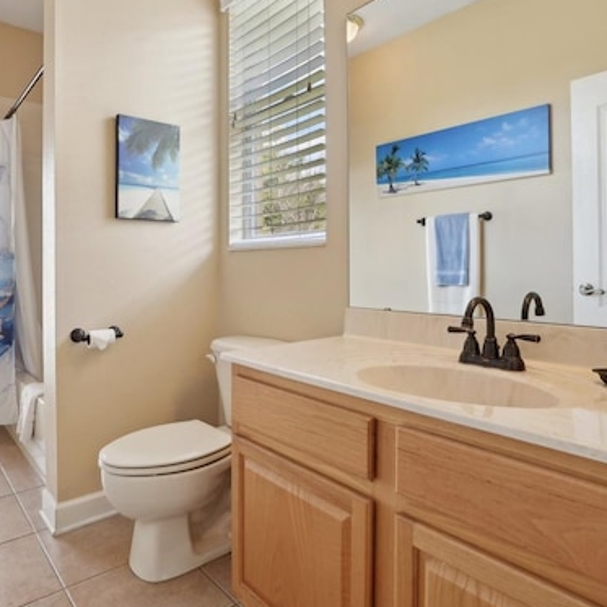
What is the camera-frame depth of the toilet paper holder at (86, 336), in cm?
184.3
